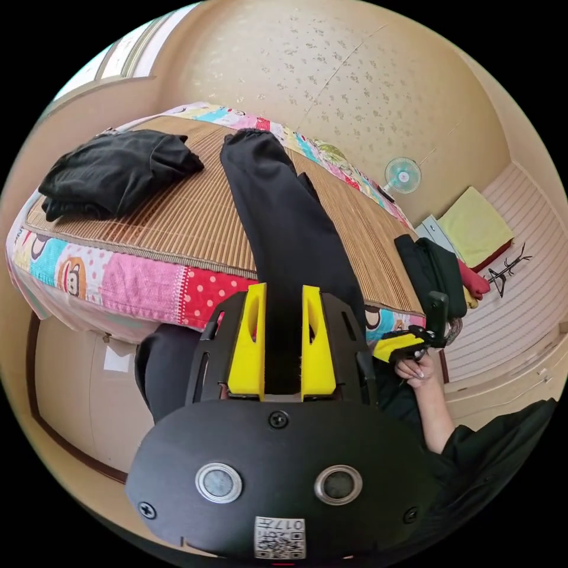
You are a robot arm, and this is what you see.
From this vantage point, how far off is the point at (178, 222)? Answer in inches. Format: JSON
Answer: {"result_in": 12.9}
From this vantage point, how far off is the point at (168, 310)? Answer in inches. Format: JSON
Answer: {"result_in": 10.5}
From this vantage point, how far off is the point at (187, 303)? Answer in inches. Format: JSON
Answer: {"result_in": 11.0}
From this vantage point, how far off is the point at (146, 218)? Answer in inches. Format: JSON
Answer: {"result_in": 11.4}
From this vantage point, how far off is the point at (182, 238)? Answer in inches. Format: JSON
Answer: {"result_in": 12.2}
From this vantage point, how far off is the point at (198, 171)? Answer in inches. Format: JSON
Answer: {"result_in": 17.9}
